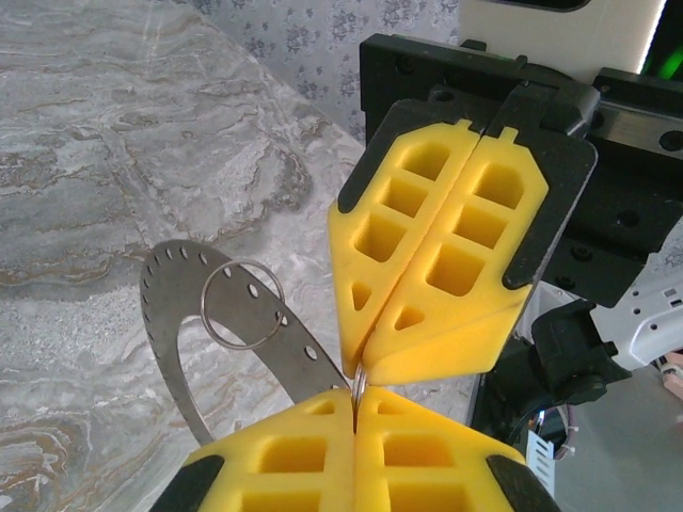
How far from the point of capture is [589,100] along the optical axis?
0.101 m

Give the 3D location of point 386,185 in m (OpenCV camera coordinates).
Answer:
(0.010, -0.018, 0.104)

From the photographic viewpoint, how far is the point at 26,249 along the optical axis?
0.320m

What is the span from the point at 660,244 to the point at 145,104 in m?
0.507

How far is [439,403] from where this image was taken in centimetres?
44.3

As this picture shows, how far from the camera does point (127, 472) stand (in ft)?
0.899

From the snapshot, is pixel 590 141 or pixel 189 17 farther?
pixel 189 17

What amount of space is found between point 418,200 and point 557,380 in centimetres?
38.7

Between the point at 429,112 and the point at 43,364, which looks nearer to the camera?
the point at 429,112

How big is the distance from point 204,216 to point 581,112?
1.262ft

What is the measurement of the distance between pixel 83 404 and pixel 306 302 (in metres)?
0.210

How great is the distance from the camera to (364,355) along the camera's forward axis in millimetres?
91

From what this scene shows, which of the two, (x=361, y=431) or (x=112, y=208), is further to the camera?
(x=112, y=208)

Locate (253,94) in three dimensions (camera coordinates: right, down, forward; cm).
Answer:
(-13.2, -23.0, 59.1)

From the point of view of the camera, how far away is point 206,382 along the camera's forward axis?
33.4 cm

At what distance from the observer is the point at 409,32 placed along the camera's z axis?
2.033 feet

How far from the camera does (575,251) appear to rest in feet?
0.437

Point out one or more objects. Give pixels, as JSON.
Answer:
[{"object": "keyring", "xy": [203, 313]}]
